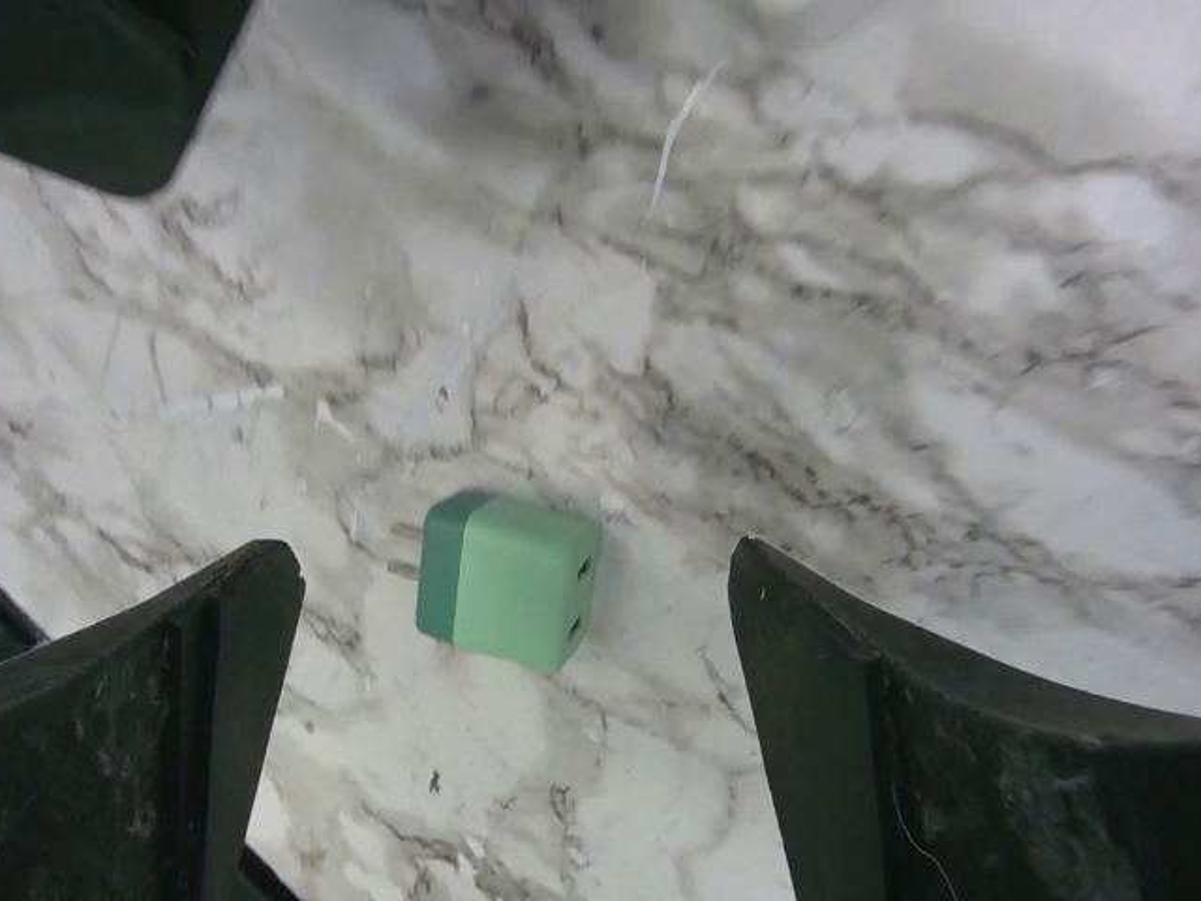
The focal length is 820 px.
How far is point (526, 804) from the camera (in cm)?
26.7
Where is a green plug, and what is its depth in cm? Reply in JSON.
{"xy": [507, 567], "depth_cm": 22.2}
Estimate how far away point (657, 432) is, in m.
0.225
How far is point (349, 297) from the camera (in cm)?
25.6
